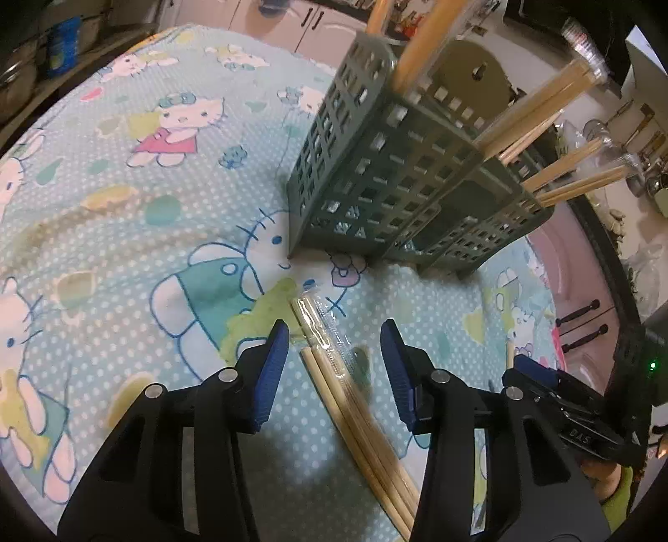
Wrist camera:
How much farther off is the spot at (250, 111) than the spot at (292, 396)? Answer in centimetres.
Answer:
approximately 9.6 cm
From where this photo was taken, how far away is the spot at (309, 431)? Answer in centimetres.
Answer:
approximately 10.5 cm
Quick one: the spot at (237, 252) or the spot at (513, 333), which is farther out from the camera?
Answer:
the spot at (513, 333)
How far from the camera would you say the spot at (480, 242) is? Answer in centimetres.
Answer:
approximately 18.0 cm
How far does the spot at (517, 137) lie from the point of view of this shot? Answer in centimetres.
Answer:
approximately 8.1 cm
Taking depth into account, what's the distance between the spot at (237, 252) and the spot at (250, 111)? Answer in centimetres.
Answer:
approximately 16.1 cm
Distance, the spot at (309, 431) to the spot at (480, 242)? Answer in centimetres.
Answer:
approximately 17.8 cm
